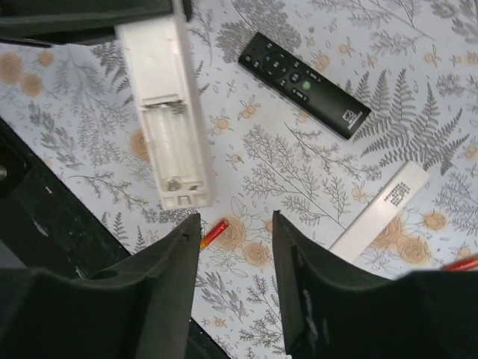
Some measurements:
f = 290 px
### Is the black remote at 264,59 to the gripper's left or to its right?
Right

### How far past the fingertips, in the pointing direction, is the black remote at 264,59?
About 22.5 centimeters

